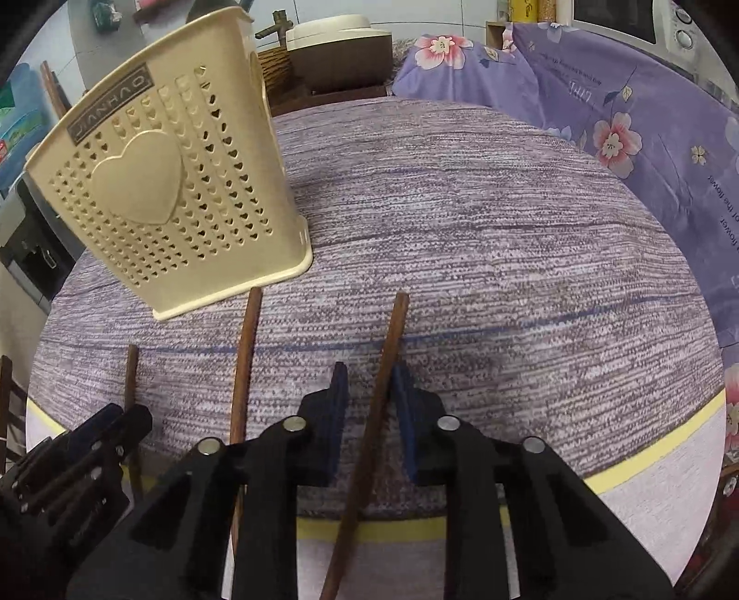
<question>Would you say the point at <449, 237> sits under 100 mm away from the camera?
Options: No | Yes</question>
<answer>No</answer>
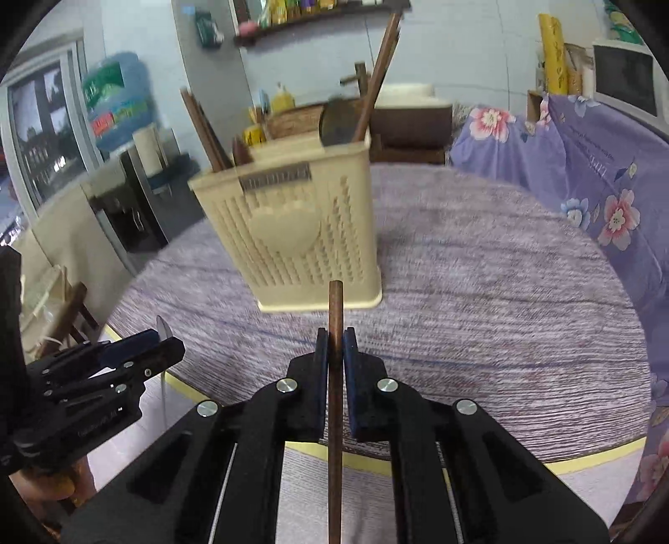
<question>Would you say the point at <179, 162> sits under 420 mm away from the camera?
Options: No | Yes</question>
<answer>No</answer>
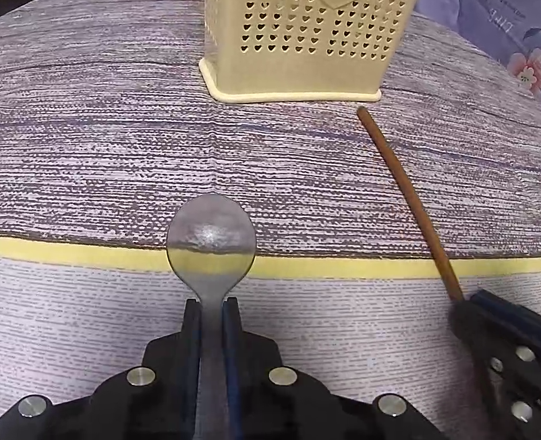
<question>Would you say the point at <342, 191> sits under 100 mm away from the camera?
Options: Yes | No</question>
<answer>No</answer>
